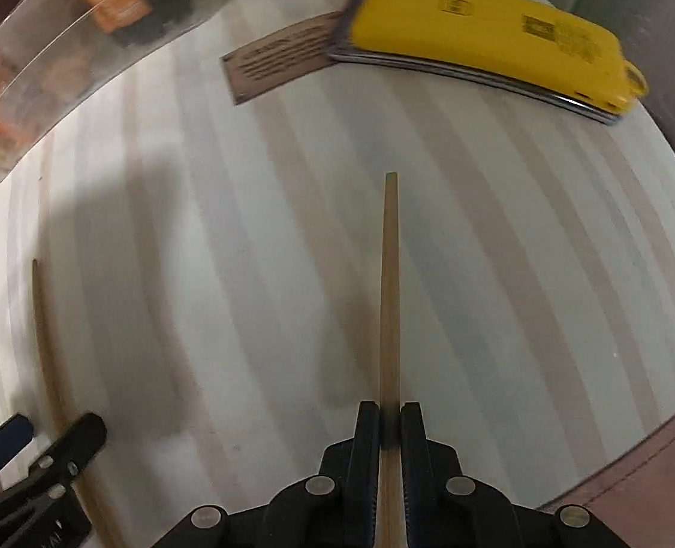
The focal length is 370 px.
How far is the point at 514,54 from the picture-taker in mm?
134

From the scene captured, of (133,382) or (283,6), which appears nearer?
(133,382)

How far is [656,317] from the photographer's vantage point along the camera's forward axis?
0.389ft

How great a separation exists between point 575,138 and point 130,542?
0.291 metres

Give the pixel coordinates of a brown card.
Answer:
[277,61]

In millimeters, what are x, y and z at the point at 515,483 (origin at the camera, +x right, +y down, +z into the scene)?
(67, 80, 115)

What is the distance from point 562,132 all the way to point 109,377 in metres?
0.236

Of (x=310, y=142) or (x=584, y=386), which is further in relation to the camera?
(x=310, y=142)

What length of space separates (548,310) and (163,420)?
164mm

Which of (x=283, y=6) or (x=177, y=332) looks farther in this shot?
(x=283, y=6)

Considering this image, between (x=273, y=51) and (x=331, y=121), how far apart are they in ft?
0.201

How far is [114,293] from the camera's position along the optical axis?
0.152 meters

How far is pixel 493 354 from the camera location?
12.5 centimetres

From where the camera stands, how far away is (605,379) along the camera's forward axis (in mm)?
117

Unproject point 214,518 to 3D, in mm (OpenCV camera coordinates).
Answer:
(-28, 49, 62)

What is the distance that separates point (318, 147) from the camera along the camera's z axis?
15.0 centimetres

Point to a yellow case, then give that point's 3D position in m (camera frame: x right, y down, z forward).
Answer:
[487,37], at (0.063, -0.112, 0.136)

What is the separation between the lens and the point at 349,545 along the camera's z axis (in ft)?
0.188

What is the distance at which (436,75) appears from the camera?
5.97 inches
